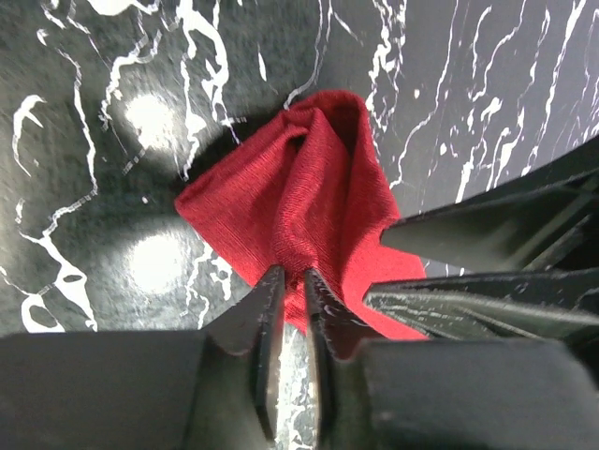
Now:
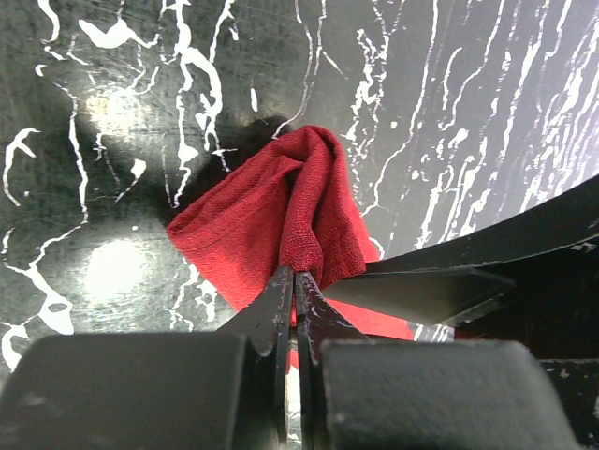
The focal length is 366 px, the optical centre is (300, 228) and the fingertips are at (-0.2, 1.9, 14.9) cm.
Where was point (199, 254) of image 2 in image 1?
[207, 226]
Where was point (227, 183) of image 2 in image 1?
[237, 154]
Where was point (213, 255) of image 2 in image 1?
[221, 225]
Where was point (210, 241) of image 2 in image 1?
[215, 212]
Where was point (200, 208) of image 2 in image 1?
[209, 180]
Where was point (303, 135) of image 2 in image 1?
[317, 102]
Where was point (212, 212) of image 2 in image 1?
[220, 183]
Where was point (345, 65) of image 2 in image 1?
[360, 28]
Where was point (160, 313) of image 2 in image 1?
[175, 289]
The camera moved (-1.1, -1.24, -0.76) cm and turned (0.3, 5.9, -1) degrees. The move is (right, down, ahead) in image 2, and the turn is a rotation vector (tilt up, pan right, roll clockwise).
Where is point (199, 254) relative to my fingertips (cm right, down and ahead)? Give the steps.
Match in image 1: (207, 226)
Lens distortion: small
Corrected for the turn = (207, 226) rotated by (-0.3, -5.9, 1) degrees = (166, 226)
Disparity in x = 166 - 199 = -33 px
Pixels from centre = 166 - 300 = -134 px
Depth = (focal length * move right - pixels from centre * move ahead) / disparity = (366 * (-1.1) - (-134) * (-0.76)) / (-33) = (-402.6 - 101.84) / (-33) = -504.44 / (-33) = 15.3 cm
Right of the camera = (x - centre x) * depth / focal length = (199 - 300) * 15.3 / 366 = -4.2 cm
Down from the camera = (y - centre y) * depth / focal length = (254 - 228) * 15.3 / 366 = 1.1 cm
Offset = (right, down, depth) - fingertips = (-4.2, 1.1, 15.3) - (-0.2, 1.9, 14.9) = (-4.0, -0.8, 0.4) cm
Would closing now pinch that exact spot? maybe
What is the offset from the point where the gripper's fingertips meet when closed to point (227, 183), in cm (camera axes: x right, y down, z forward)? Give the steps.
Match in image 1: (237, 154)
Lens distortion: small
Corrected for the turn = (237, 154) rotated by (-0.3, -5.9, 1) degrees = (199, 153)
Disparity in y = 153 - 183 = -30 px
Pixels from centre = 153 - 228 = -75 px
Depth = (focal length * move down - pixels from centre * move ahead) / disparity = (366 * (-1.24) - (-75) * (-0.76)) / (-30) = (-453.84 - 57) / (-30) = -510.84 / (-30) = 17.0 cm
Right of the camera = (x - centre x) * depth / focal length = (227 - 300) * 17.0 / 366 = -3.4 cm
Down from the camera = (y - centre y) * depth / focal length = (183 - 228) * 17.0 / 366 = -2.1 cm
Offset = (right, down, depth) - fingertips = (-3.4, -2.1, 17.0) - (-0.2, 1.9, 14.9) = (-3.2, -4.0, 2.1) cm
Would closing now pinch that exact spot? no
